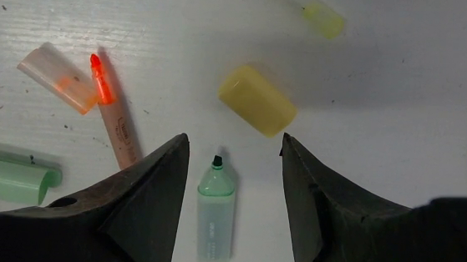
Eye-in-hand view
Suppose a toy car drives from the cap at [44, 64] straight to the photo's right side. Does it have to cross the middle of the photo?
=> Yes.
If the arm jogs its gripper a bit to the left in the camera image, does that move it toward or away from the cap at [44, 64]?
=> Toward.
